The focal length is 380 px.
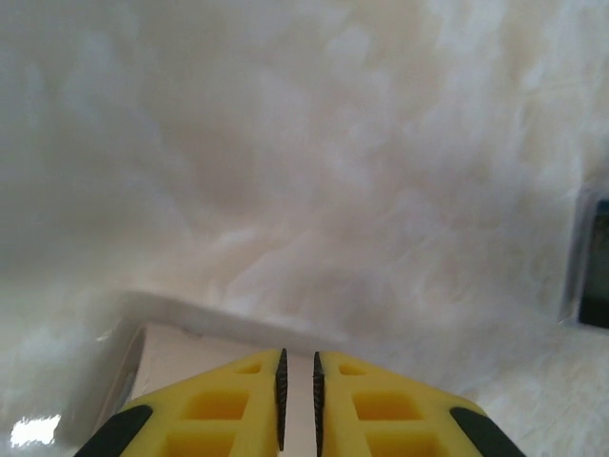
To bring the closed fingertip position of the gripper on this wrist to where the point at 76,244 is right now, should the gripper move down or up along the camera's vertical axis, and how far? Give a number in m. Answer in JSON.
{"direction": "up", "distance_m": 0.031}

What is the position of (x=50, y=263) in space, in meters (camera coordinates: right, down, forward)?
(-0.070, 0.009, 0.105)

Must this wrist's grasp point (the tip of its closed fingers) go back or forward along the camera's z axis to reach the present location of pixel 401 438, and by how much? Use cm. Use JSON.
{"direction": "back", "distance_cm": 3.6}

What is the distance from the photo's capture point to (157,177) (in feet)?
0.383

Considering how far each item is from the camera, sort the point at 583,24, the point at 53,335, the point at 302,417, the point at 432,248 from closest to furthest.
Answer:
the point at 53,335, the point at 302,417, the point at 432,248, the point at 583,24

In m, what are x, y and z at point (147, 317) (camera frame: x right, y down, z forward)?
(-0.049, 0.028, 0.122)

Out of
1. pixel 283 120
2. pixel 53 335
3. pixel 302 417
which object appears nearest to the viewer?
pixel 53 335

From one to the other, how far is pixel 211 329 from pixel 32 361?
0.054 m

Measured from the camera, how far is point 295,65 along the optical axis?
0.134 meters

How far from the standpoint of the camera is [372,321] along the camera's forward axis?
17.8cm

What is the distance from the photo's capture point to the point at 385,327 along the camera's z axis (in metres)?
0.184

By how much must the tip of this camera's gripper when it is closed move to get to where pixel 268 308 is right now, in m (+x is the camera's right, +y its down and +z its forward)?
(-0.012, -0.004, 0.053)

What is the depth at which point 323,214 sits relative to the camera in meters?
0.152

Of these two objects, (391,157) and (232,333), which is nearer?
(232,333)

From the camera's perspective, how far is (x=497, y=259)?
0.226m

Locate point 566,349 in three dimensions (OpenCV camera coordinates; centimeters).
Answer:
(22.1, 9.7, 30.4)

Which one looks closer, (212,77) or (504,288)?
(212,77)

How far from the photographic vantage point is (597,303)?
0.280 m

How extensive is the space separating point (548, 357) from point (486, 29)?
0.806 feet

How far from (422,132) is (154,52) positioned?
0.390ft

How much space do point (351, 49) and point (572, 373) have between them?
0.338 metres

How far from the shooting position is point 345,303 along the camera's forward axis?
167 millimetres

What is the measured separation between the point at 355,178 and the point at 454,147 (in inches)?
2.57

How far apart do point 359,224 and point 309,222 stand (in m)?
0.026

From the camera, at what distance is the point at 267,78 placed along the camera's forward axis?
13.0cm

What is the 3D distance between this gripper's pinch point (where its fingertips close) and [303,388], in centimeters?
7.6

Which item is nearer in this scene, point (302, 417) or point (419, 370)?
point (302, 417)
